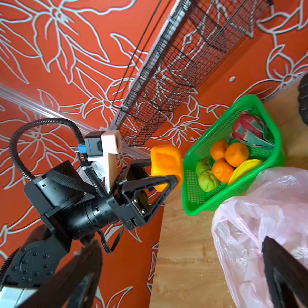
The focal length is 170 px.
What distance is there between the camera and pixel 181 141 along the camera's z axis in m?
0.868

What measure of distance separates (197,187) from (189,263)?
0.249 m

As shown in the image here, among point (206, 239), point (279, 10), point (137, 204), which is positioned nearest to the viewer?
point (137, 204)

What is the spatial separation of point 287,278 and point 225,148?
551 millimetres

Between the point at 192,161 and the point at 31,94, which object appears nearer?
the point at 192,161

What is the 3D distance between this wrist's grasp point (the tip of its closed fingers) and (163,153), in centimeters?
18.7

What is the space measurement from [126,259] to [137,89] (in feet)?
2.190

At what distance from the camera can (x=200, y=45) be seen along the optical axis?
1.609 feet

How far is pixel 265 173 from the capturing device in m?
0.358

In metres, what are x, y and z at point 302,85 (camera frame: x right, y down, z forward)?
(0.366, -0.159, 0.366)

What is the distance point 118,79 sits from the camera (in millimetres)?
657

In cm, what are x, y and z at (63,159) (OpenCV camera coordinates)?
(-38.8, 2.0, 84.2)

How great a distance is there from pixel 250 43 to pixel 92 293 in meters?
0.594

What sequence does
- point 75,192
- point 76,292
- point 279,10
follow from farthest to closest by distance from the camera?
1. point 279,10
2. point 75,192
3. point 76,292

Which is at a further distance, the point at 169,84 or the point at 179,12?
the point at 169,84

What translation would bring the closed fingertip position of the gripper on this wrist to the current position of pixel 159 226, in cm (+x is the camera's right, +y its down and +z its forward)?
(2.0, 30.5, 82.1)

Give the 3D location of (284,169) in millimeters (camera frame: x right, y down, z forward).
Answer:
(280, 31, 328)

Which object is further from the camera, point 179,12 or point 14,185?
point 14,185

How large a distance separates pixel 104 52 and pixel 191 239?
678mm

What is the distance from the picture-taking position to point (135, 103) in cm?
72.4

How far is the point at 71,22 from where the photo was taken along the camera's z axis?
53.8 cm

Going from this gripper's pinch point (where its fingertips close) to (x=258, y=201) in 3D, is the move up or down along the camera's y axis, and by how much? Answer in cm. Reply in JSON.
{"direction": "down", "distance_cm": 3.5}

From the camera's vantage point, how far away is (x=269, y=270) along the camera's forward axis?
8.0 centimetres

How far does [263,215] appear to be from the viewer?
266 mm

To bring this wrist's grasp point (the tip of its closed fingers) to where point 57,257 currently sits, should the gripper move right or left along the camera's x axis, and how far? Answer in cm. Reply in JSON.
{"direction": "left", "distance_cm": 16.1}

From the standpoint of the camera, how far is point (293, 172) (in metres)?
0.307

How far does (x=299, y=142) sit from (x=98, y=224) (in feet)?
1.609
